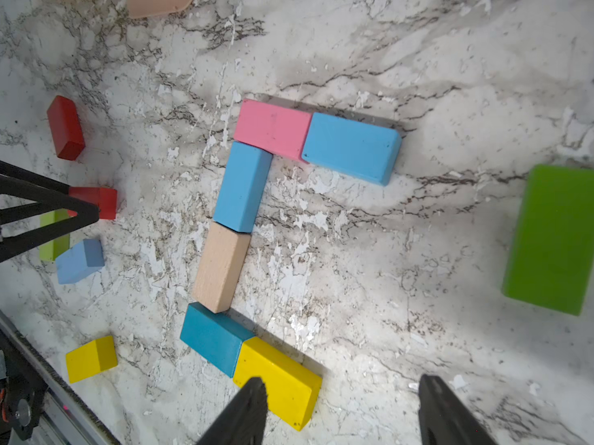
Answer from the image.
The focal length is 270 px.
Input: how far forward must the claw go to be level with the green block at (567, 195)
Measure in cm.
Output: approximately 5.6 cm
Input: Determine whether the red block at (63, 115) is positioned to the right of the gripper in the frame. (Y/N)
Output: N
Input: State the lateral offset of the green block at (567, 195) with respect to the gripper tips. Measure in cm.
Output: 10.3 cm right
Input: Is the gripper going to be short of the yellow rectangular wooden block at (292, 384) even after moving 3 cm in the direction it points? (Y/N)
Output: Y
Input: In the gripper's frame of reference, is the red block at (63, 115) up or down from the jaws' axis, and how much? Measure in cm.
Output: 6.8 cm up
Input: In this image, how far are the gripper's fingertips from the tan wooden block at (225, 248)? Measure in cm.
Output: approximately 14.1 cm
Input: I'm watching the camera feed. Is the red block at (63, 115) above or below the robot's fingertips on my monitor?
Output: above
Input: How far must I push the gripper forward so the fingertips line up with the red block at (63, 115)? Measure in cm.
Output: approximately 25.9 cm
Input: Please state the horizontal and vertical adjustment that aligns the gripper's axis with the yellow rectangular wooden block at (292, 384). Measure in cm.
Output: 2.9 cm left / 6.8 cm down
